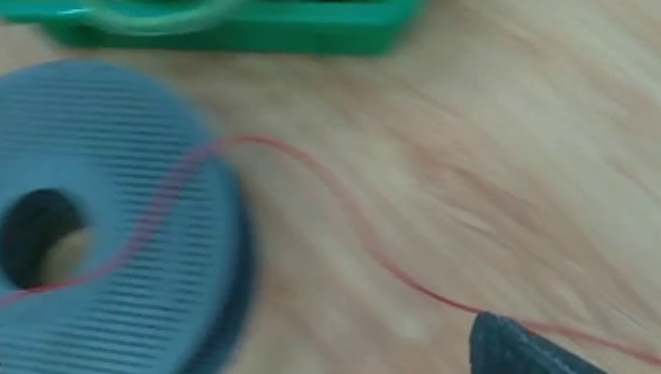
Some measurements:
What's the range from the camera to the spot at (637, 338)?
16.1 inches.
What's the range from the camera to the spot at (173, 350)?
14.3 inches.
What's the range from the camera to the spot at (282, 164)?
18.3 inches.
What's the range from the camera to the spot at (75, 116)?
16.3 inches.
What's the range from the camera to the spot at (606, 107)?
17.9 inches.
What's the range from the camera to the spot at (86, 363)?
14.3 inches.
